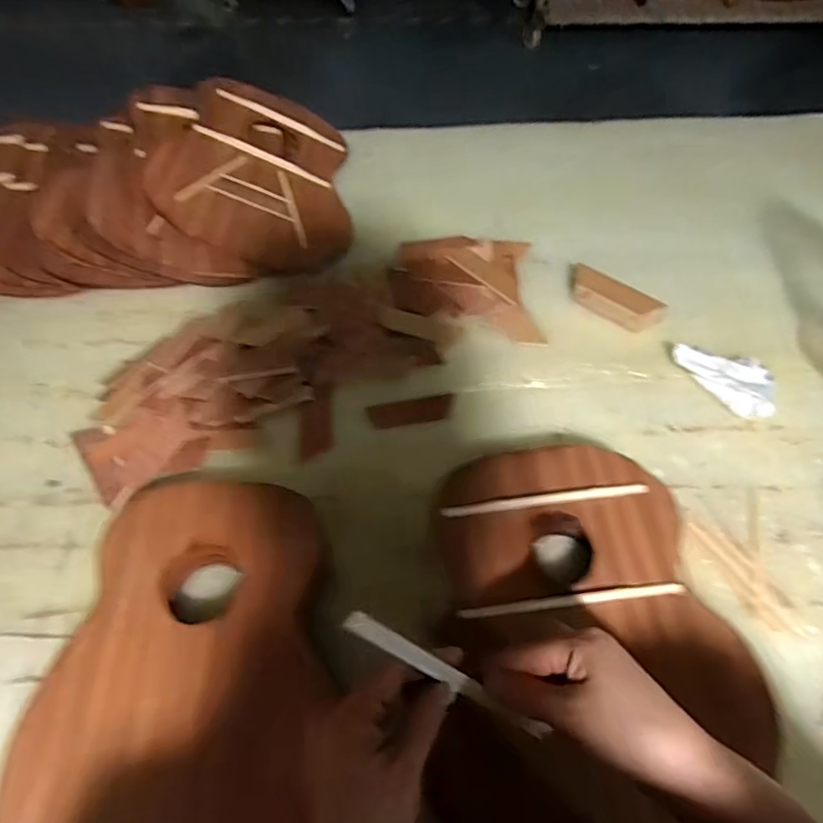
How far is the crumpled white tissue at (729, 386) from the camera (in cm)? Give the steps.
Edges: (680, 343), (769, 417)
Real size ≈ 12.1 cm
Apparent size = √((769 - 680)² + (417 - 343)²) = 116 px
Focal length ≈ 580 px
Distance = focal length · real size / apparent size = 580 · 12.1 / 116 = 60.5 cm
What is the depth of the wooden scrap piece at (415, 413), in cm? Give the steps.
Edges: (367, 418), (452, 404)
Real size ≈ 9.1 cm
Apparent size = √((452 - 367)² + (418 - 404)²) = 86 px
Distance = focal length · real size / apparent size = 580 · 9.1 / 86 = 61.4 cm
